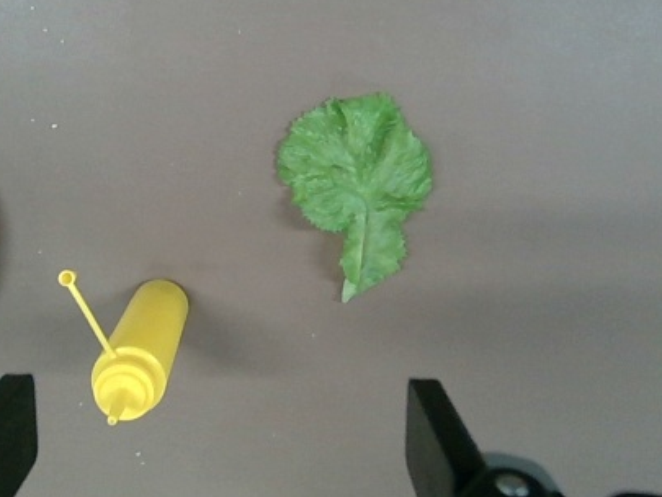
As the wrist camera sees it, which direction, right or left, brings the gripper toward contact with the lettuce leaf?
Right.
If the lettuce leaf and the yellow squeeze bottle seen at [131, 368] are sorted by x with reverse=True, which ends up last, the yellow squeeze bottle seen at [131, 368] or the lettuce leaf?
The yellow squeeze bottle.
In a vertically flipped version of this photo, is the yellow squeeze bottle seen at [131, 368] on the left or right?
Left.
